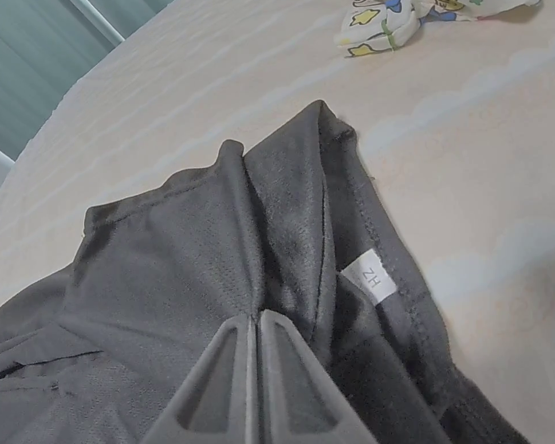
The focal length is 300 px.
The distance between the lens and point (x=504, y=222) is 10 centimeters.
From the viewpoint of this photo, point (x=413, y=386) is 8 centimeters away.
The distance between the lens and point (x=7, y=33) is 109 centimeters.
Point (x=504, y=222) and point (x=244, y=58) sit about 26 centimeters from each other.
The depth of point (x=18, y=128) is 167 centimeters.
In camera coordinates, point (x=464, y=258) has a depth of 10 centimeters.
The scene depth at point (x=211, y=202) is 15 centimeters.
